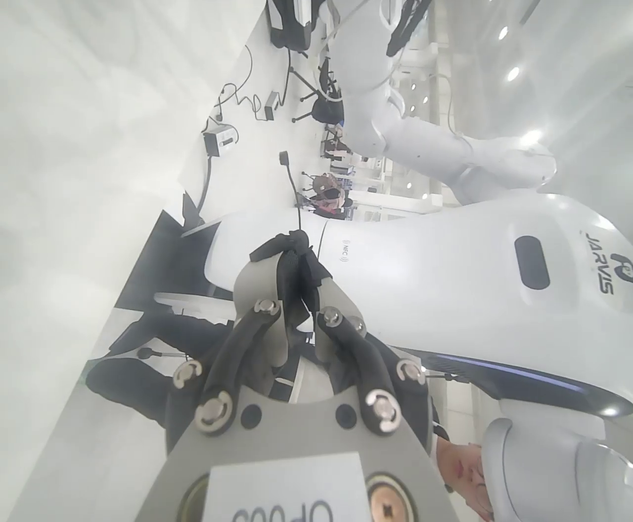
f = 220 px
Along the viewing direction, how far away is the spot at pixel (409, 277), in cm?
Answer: That's 31 cm.
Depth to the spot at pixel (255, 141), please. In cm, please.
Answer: Around 212 cm.
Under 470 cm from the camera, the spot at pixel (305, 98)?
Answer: Yep
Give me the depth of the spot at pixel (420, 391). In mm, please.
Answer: I'd say 67 mm.
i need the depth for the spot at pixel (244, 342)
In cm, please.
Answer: 8 cm or so.
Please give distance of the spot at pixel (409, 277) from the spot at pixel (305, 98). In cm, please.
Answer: Straight line: 367 cm.
